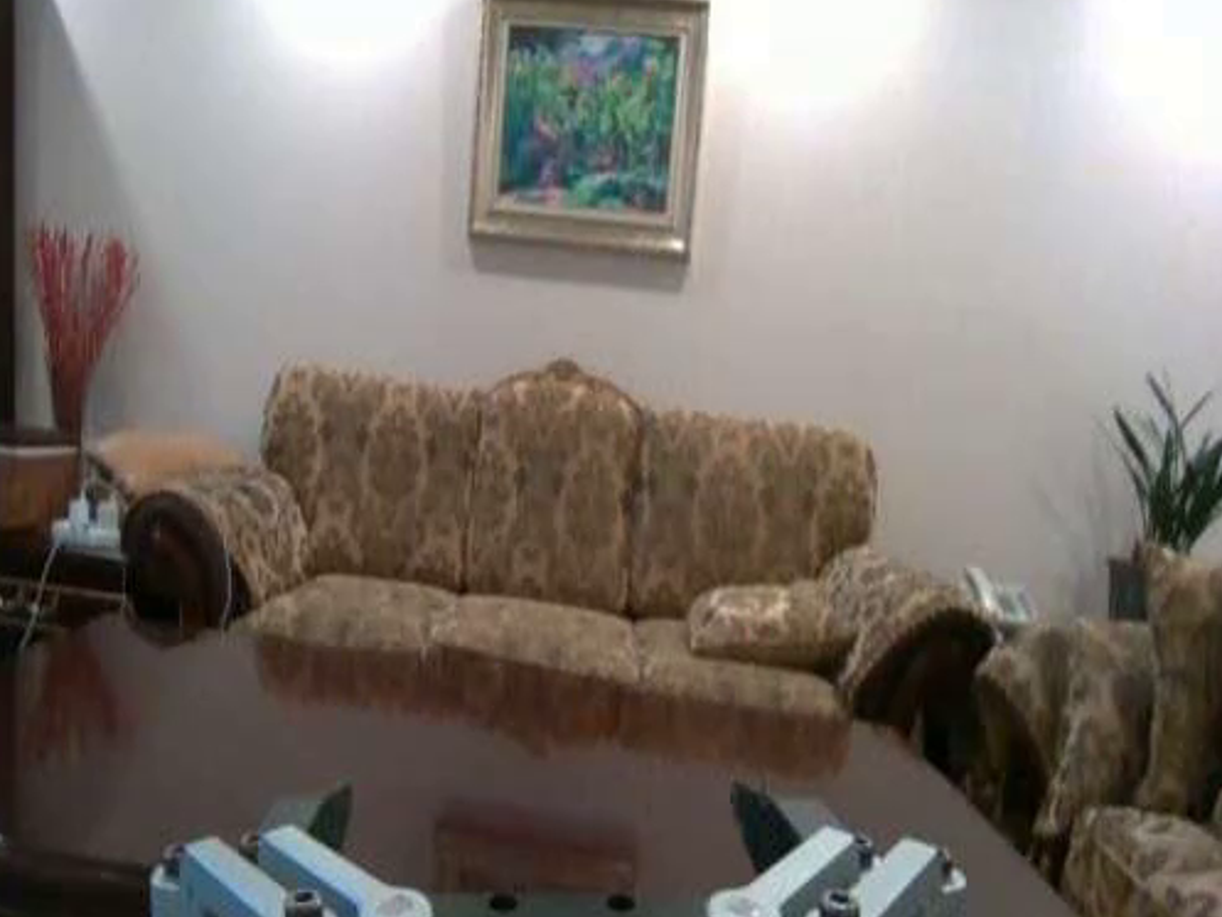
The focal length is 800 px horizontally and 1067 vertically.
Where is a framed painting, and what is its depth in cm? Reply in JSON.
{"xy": [588, 79], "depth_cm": 275.9}
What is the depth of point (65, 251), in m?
2.850
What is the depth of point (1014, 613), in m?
2.424
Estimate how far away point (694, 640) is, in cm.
213.9
